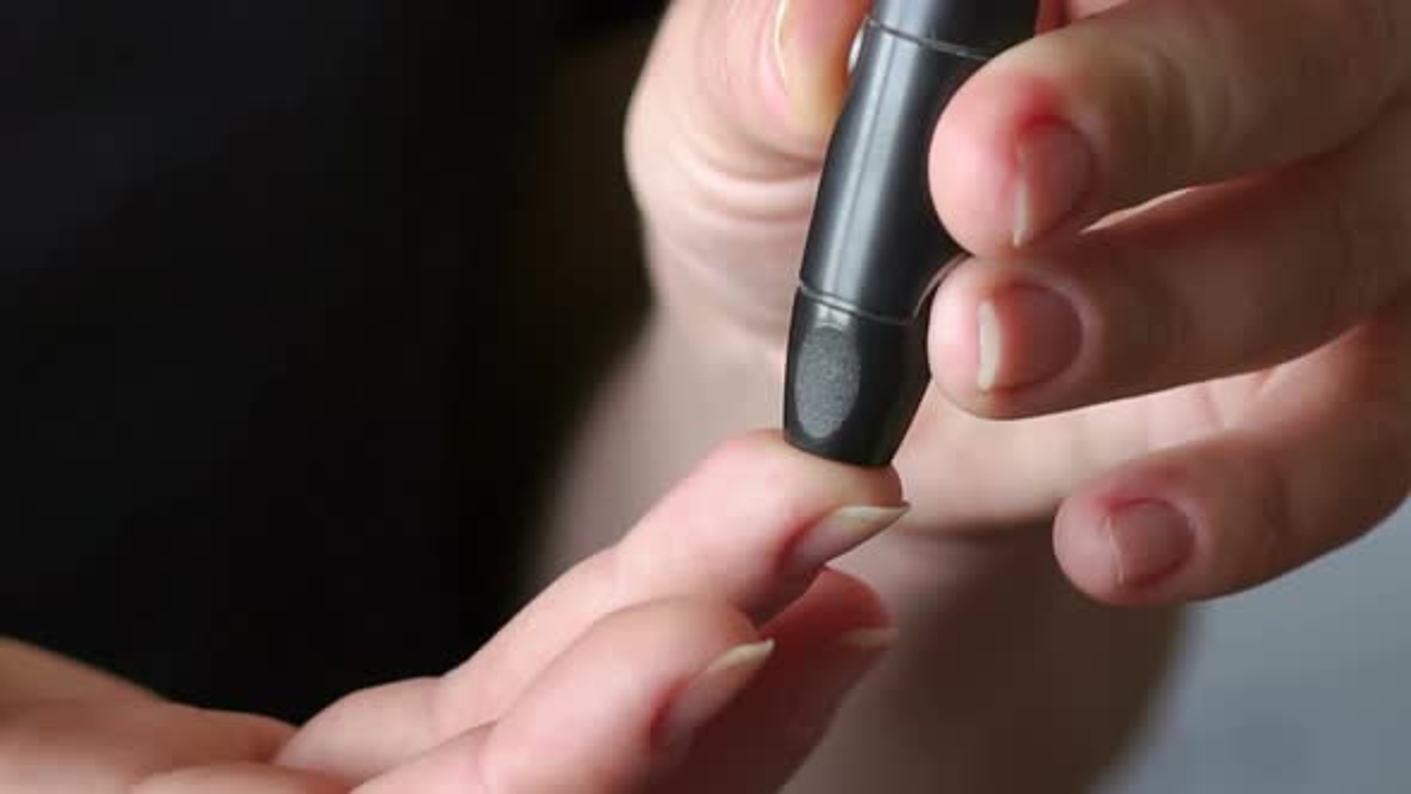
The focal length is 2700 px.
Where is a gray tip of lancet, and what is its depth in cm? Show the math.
Position in the image: (852, 383)
Edges: (850, 312), (854, 465)
Size in the image = sqrt((854 - 850)^2 + (465 - 312)^2) = 153 px
Physical size ≈ 1.5 cm
Depth = focal length * physical size / size in the image = 2700 * 1.5 / 153 = 26.5 cm
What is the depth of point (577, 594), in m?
0.291
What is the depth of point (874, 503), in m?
0.266
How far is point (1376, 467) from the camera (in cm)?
30.5
